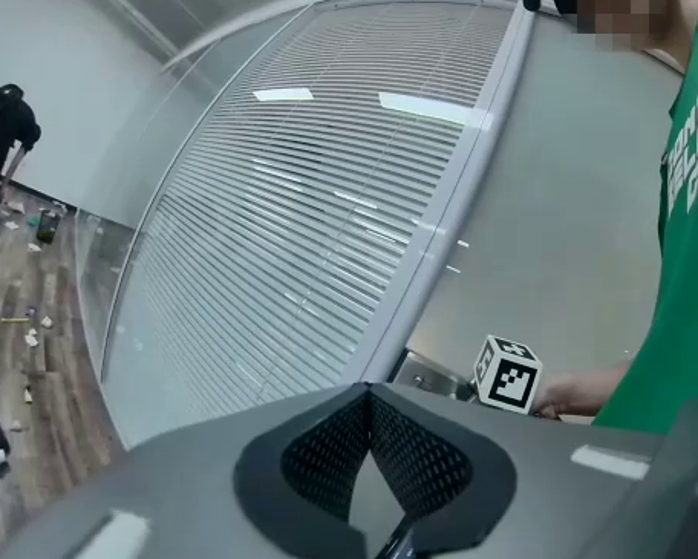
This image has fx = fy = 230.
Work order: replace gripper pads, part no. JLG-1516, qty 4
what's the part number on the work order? JLG-1516
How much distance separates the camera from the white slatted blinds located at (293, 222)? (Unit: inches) Approx. 19.8 inches.
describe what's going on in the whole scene A dark gripper points out over a smooth grey surface, with a glass partition and slatted blinds behind it. On the right, someone in a green top has a hand next to a cube with black-and-white square markers. On the left, a person in black is bent over near a wood-look floor scattered with small bits of litter.
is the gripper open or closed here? The jaws meet at the far tip, so it looks closed.
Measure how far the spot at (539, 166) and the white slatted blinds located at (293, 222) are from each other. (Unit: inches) Approx. 21.6 inches.
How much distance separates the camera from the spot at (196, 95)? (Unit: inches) Approx. 37.7 inches.
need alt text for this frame Fisheye wrist-camera view of an indoor room with a glass partition, a littered wood-look floor and two people.
